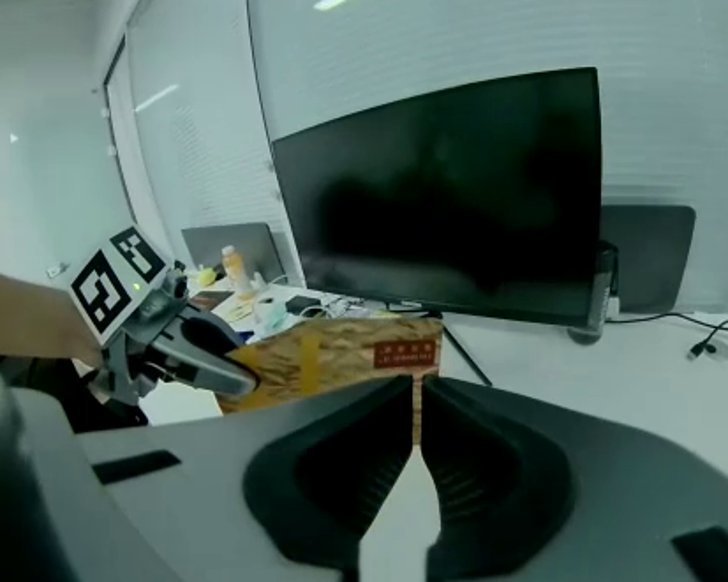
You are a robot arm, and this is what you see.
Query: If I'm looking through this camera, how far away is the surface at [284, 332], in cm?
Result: About 26.5 centimeters from the camera.
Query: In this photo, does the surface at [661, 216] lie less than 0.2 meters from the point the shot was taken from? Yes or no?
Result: No
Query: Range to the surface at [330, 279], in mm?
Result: Its depth is about 617 millimeters.
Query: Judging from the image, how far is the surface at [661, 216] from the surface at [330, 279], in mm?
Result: My estimate is 690 millimeters.
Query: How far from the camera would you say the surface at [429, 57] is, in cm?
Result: Looks like 40.3 centimeters.
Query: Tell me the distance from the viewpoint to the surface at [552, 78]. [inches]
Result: It's roughly 8.0 inches from the lens.
